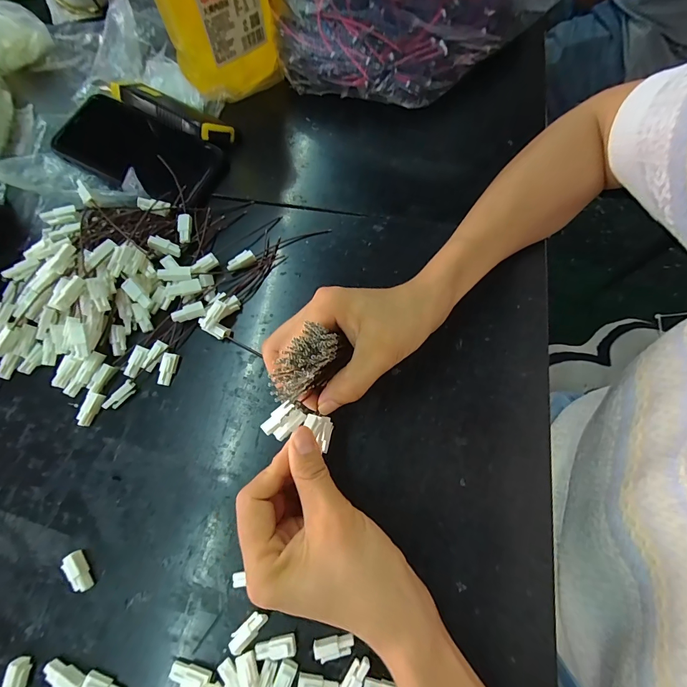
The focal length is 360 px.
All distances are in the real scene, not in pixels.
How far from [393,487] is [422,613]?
0.084 metres

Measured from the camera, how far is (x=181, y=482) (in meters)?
0.261

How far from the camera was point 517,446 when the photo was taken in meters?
0.266

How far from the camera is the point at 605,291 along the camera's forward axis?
1.182 m

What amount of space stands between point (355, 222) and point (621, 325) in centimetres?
50.2

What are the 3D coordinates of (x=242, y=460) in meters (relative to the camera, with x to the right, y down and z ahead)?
(-0.075, 0.087, 0.264)

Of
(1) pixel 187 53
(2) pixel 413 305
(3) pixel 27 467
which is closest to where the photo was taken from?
(2) pixel 413 305

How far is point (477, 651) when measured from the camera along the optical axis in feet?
0.749

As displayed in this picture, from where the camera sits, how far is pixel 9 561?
24.7cm

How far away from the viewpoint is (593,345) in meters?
0.570

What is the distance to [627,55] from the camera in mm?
625

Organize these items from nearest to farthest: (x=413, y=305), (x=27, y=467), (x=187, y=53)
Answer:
1. (x=413, y=305)
2. (x=27, y=467)
3. (x=187, y=53)

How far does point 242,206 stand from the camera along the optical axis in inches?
13.07

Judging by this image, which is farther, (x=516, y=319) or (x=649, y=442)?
(x=516, y=319)

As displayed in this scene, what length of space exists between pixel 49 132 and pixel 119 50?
0.385 feet

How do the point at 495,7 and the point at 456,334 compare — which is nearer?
the point at 456,334

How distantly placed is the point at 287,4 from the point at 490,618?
515 mm

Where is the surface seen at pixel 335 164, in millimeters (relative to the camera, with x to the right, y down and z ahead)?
(-8, -174, 346)

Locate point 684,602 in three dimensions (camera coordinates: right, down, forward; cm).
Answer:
(19.0, 14.4, 19.9)

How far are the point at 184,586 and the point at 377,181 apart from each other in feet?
1.187

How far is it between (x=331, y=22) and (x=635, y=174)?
28.4 centimetres

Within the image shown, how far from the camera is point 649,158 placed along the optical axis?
24.1 centimetres
